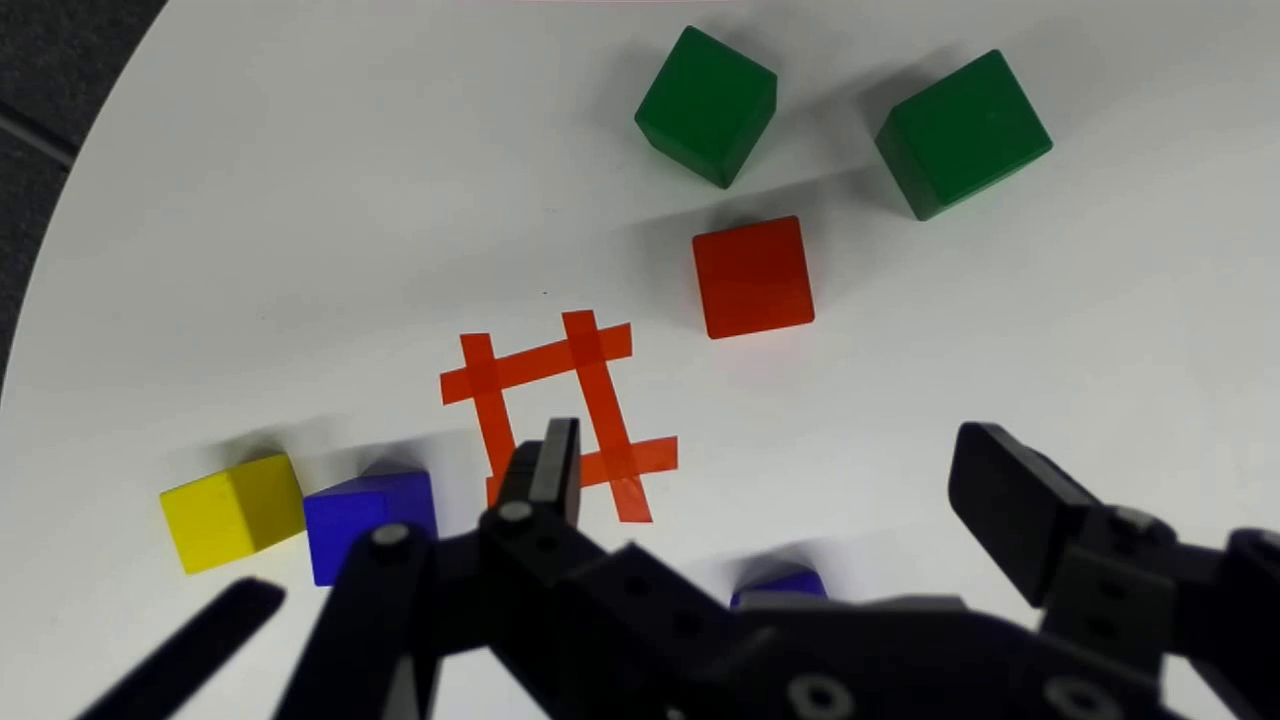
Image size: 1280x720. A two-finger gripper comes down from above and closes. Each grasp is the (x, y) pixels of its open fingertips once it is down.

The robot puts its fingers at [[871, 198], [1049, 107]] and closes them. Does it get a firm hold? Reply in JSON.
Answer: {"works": true}

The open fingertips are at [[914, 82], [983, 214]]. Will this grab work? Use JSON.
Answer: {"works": true}

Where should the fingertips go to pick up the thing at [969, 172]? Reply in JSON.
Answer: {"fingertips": [[934, 66], [976, 222]]}

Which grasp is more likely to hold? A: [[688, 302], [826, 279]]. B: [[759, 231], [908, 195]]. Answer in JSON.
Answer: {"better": "A", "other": "finger_hits_object"}

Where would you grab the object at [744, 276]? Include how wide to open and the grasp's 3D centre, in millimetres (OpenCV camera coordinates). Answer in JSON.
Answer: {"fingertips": [[684, 295], [827, 268]], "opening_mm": 71, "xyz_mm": [63, -39, 344]}

